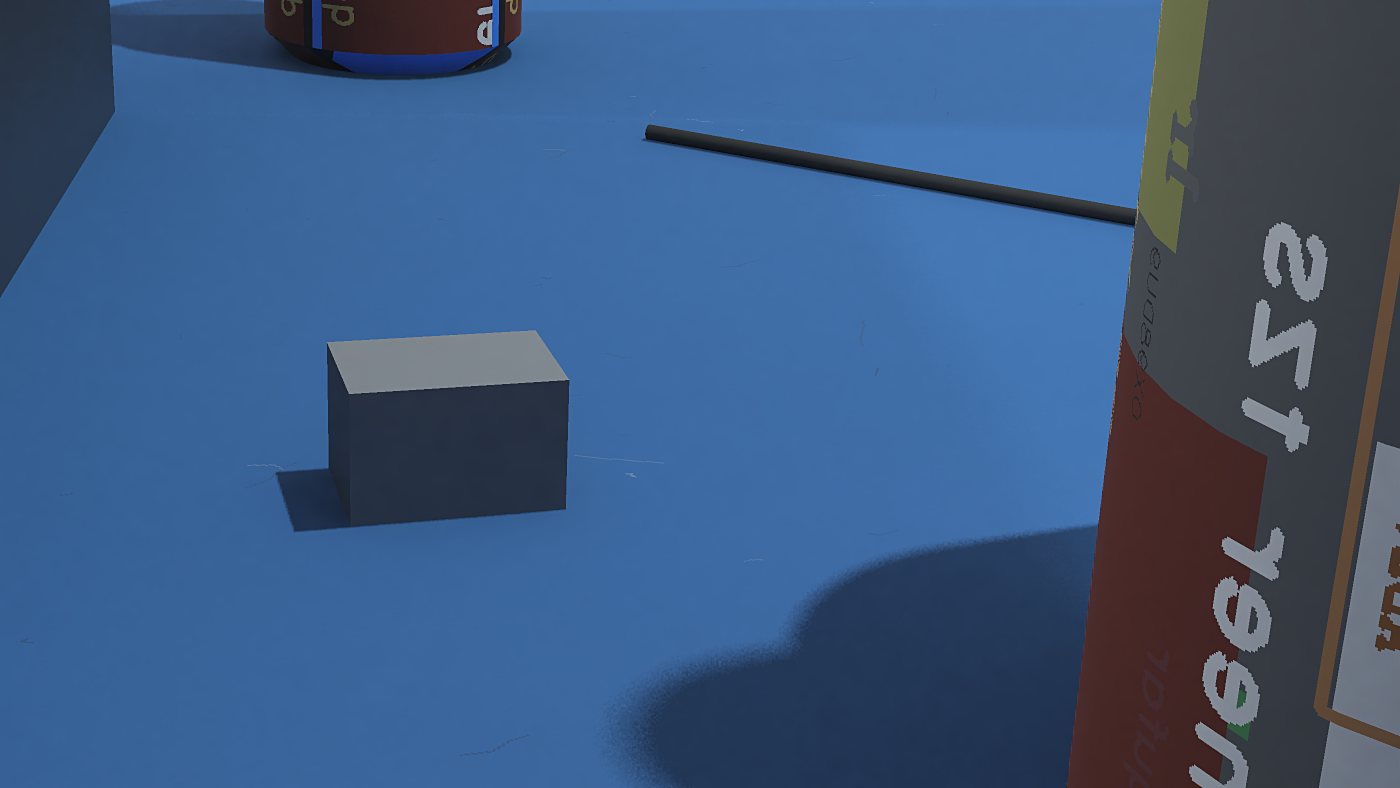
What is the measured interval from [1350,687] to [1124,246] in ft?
0.85

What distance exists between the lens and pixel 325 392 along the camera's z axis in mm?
327

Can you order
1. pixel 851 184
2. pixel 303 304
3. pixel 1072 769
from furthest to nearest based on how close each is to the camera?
pixel 851 184
pixel 303 304
pixel 1072 769

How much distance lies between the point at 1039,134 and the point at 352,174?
0.503ft

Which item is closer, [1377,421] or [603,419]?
[1377,421]

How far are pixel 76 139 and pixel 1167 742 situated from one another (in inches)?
11.89

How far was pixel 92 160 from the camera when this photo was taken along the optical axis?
0.44m

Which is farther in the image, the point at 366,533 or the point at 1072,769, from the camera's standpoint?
the point at 366,533

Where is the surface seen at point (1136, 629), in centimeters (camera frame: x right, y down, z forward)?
(3.6, 1.9, 18.4)

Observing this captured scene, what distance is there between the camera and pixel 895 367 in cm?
34.8

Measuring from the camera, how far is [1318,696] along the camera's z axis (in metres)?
0.17

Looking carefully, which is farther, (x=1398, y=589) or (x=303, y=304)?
(x=303, y=304)

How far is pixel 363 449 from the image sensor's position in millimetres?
281

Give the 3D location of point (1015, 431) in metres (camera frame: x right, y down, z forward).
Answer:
(0.046, 0.005, 0.325)

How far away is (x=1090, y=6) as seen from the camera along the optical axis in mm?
631

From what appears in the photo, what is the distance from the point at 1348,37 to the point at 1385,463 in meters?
0.03

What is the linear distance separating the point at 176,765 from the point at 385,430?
6.4 cm

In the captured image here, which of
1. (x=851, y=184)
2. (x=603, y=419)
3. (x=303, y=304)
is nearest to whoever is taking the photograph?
(x=603, y=419)

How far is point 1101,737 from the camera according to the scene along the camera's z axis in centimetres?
19.2

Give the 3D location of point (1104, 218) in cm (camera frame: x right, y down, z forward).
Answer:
(7.8, -3.4, 42.9)

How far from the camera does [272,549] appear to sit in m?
0.28

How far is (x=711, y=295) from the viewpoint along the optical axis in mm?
377

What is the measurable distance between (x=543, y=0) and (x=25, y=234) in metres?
0.25
